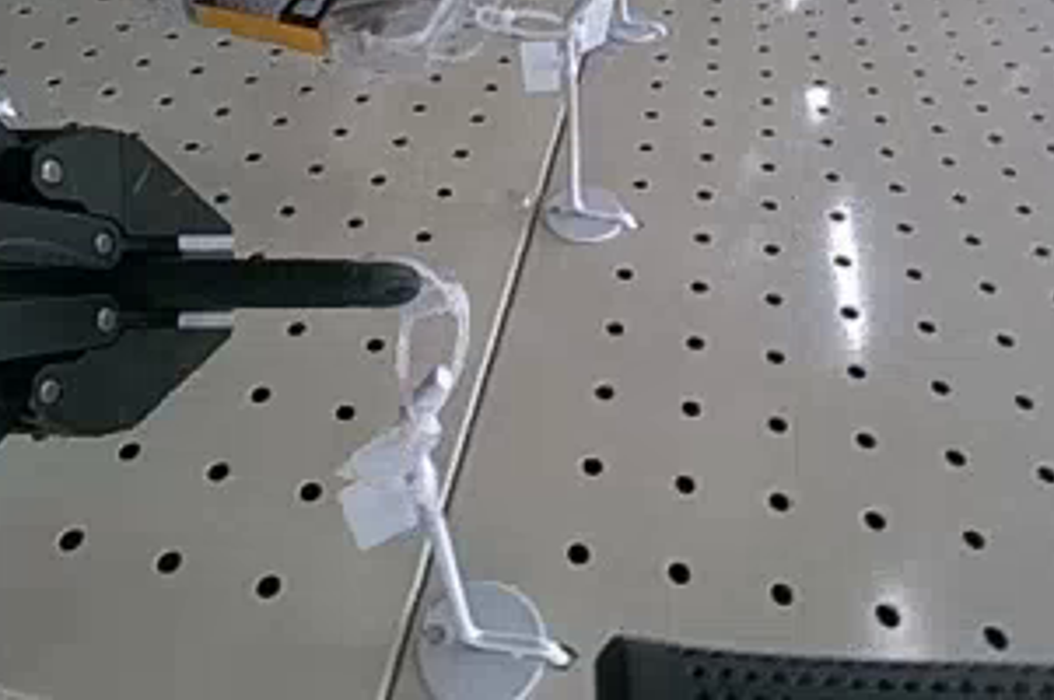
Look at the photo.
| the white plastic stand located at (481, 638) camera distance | 19.5 cm. |
